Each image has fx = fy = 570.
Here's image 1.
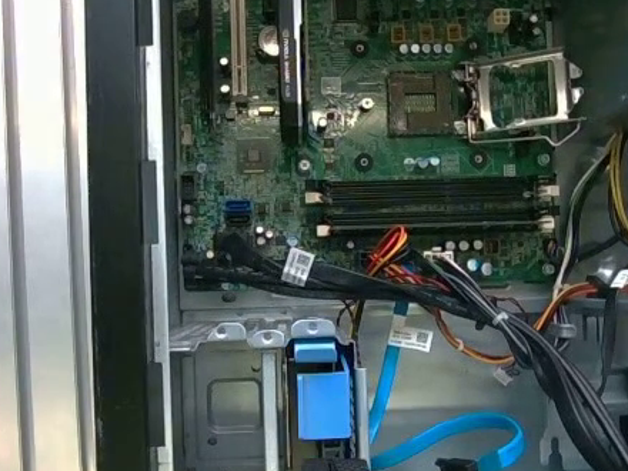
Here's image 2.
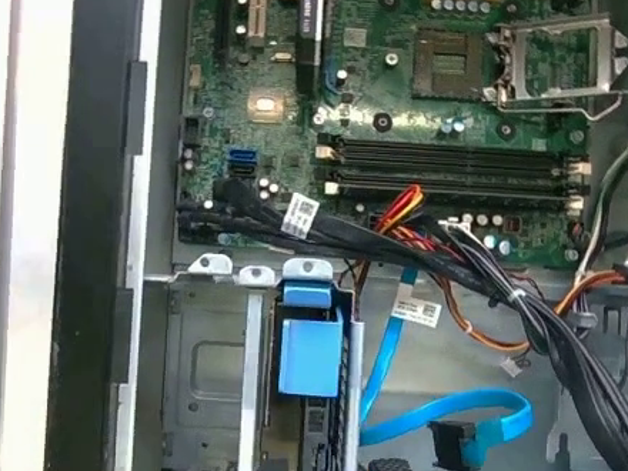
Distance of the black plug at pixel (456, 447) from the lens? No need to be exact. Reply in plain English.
The distance from the camera to the black plug at pixel (456, 447) comes out to 17 centimetres.
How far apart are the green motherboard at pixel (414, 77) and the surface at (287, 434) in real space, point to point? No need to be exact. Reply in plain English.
The distance from the green motherboard at pixel (414, 77) to the surface at (287, 434) is 24 centimetres.
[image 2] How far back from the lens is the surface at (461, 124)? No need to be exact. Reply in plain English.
The z-distance from the camera to the surface at (461, 124) is 34 centimetres.
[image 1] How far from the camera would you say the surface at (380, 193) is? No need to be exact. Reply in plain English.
From where the picture was taken, the surface at (380, 193) is about 36 centimetres away.
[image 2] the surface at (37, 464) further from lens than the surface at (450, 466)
yes
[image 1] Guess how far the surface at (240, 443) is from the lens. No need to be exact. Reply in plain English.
The surface at (240, 443) has a depth from the camera of 37 centimetres.
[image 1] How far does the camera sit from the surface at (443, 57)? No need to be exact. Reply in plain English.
The photo places the surface at (443, 57) at a depth of 38 centimetres.
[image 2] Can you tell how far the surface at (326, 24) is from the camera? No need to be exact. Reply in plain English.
Along the camera's viewing axis, the surface at (326, 24) is 28 centimetres out.
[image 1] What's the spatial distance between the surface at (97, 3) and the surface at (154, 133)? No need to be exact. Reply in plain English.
The vector from the surface at (97, 3) to the surface at (154, 133) has a length of 5 centimetres.
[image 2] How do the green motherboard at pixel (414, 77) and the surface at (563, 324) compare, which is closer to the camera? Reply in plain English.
Comparing the green motherboard at pixel (414, 77) with the surface at (563, 324), the nearer to the camera is the surface at (563, 324).
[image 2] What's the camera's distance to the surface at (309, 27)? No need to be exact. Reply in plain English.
Looking through the camera, the surface at (309, 27) is about 28 centimetres away.
